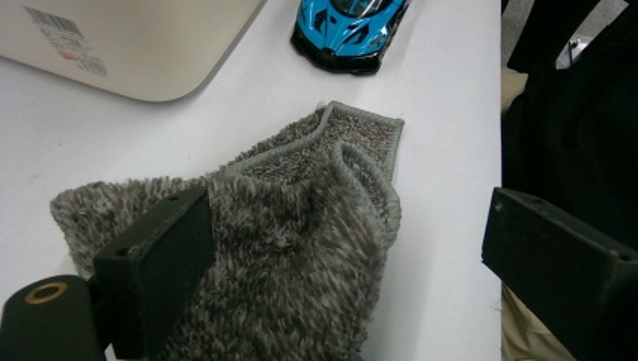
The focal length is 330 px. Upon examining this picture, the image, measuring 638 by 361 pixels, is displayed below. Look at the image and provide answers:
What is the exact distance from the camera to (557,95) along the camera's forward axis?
31.8cm

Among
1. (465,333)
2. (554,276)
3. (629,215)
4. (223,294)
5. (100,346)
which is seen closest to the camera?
(100,346)

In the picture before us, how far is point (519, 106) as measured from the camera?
1.098 ft

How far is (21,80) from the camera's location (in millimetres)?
205

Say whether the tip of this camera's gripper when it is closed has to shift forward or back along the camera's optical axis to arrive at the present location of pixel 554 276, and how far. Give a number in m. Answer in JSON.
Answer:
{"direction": "back", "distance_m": 0.043}

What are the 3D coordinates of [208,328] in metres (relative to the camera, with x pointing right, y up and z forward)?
(-0.039, -0.052, 0.114)

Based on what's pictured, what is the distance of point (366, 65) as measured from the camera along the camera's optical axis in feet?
0.724

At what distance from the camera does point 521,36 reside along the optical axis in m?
0.478

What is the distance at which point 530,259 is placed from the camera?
0.076 meters

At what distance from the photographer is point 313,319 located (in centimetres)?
9.8

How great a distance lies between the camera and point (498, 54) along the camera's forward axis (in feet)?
0.818

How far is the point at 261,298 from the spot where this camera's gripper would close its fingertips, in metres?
0.049

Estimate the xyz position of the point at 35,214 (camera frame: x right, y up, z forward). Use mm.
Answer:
(-147, -17, 168)

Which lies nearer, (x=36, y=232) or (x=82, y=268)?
(x=82, y=268)

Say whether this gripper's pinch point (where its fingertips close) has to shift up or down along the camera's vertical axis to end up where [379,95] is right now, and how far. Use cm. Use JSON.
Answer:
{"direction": "up", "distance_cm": 6.5}

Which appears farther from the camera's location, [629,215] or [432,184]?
[629,215]

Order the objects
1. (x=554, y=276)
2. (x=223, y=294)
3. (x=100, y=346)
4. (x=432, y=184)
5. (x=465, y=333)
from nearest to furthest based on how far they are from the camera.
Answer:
(x=100, y=346), (x=554, y=276), (x=223, y=294), (x=465, y=333), (x=432, y=184)

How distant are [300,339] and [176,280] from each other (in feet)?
0.139

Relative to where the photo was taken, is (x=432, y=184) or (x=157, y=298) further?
(x=432, y=184)

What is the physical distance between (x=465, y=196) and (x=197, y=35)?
0.177 metres

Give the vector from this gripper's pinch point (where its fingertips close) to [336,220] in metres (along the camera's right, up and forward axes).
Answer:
(-0.004, -0.006, -0.003)

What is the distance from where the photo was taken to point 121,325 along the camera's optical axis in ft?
0.201

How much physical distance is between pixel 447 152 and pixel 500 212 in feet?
0.414

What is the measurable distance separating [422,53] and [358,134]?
0.096 meters

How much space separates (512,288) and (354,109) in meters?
0.139

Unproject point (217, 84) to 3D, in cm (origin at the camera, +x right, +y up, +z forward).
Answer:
(-6.7, 6.3, 21.5)

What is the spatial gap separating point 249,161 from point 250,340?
0.088 metres
